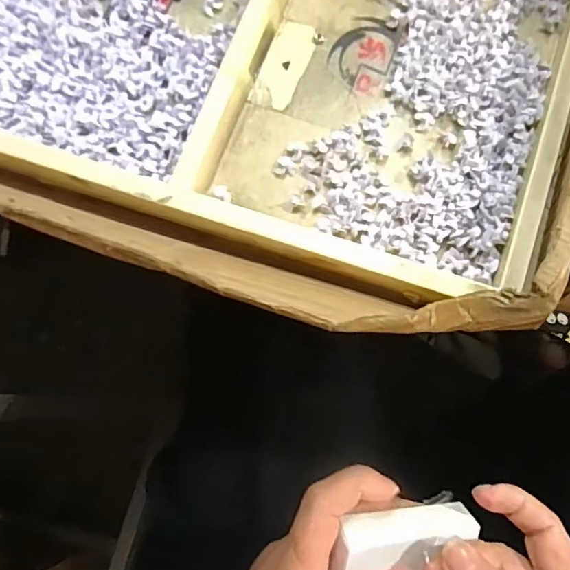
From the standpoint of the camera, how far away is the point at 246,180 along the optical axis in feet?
0.862

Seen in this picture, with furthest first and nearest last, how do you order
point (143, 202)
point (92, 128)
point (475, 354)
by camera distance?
point (475, 354) > point (92, 128) > point (143, 202)

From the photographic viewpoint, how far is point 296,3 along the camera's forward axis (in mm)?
280

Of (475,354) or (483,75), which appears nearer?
(483,75)

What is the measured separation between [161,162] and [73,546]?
35.42 inches

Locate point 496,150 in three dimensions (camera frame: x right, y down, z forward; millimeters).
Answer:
(106, -67, 239)

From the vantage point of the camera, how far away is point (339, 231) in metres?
0.246

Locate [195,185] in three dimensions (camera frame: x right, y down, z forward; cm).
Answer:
(-3.9, -4.7, 24.7)

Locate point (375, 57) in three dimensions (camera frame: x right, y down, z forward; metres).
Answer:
(0.050, -0.122, 0.267)

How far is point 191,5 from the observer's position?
0.288m

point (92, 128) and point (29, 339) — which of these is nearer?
point (92, 128)

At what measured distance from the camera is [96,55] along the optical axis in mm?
279

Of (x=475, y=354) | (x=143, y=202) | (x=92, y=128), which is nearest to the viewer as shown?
(x=143, y=202)

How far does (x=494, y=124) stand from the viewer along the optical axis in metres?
0.241

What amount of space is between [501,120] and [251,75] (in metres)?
0.130

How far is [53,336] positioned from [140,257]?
0.986m

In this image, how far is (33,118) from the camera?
27.2 centimetres

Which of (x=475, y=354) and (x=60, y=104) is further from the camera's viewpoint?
(x=475, y=354)

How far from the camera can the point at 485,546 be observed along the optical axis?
0.238 m

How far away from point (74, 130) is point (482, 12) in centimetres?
21.8

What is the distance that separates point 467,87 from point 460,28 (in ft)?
0.112

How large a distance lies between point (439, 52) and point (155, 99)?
0.484 feet

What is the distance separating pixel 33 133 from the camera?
0.894 feet
